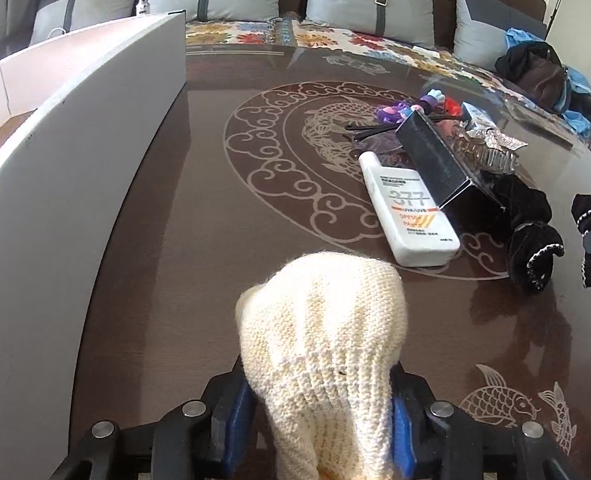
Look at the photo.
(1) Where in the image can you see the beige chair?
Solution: beige chair not visible
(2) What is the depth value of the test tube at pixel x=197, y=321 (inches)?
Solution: not in this picture
(3) How much distance separates the camera from the spot at x=568, y=329 (inches)?
Solution: 6.8
(4) depth of the spot at x=319, y=263
(Unit: inches)
Solution: 4.1
(5) Point to the cream knitted glove.
Solution: x=327, y=349
(6) Where in the image do you see the brown table, and how far from the camera (in inches)?
Solution: x=168, y=246, 7.3 in
(7) How far is the white tube at pixel x=407, y=210 from me, looking through this camera (inches)?
Solution: 8.2
